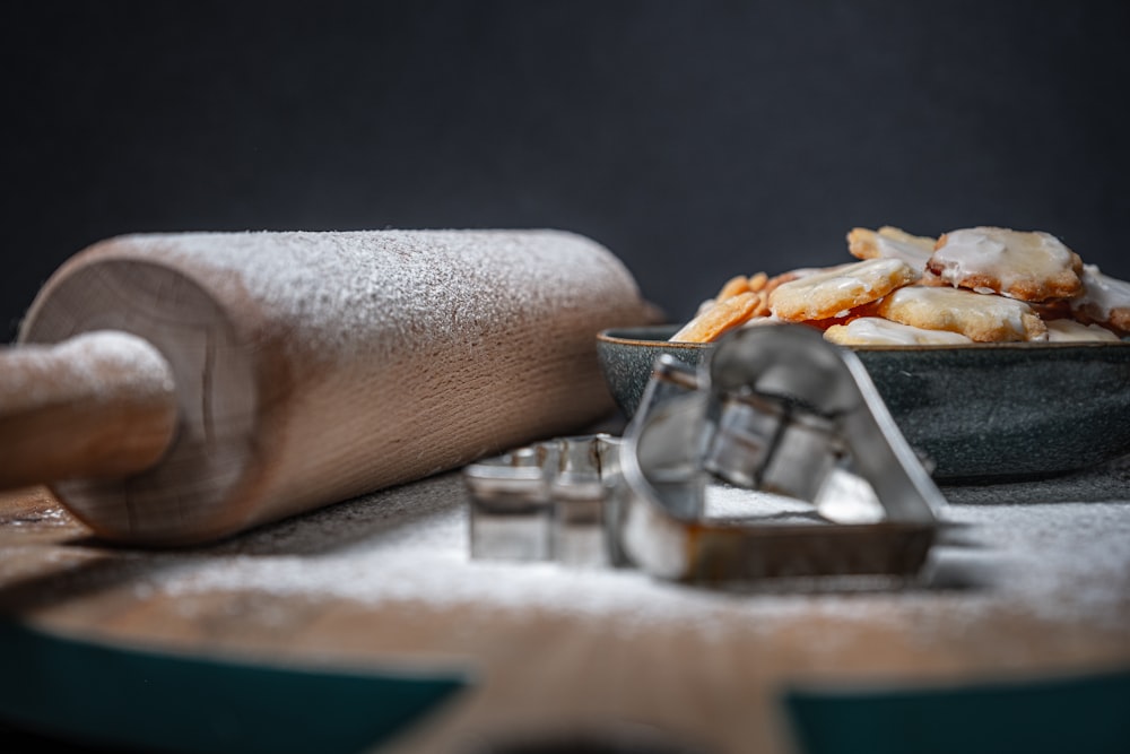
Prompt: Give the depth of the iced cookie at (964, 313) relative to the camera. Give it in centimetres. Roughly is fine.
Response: Roughly 49 cm.

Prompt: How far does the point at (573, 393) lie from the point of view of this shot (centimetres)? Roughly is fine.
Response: I'd say 60 cm.

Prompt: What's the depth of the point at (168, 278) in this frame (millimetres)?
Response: Maybe 423 mm.

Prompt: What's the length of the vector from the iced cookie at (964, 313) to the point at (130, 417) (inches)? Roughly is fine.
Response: Roughly 9 in in a straight line.

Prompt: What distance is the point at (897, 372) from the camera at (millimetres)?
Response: It's 471 mm away.

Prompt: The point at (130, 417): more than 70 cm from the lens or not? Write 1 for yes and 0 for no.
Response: 0

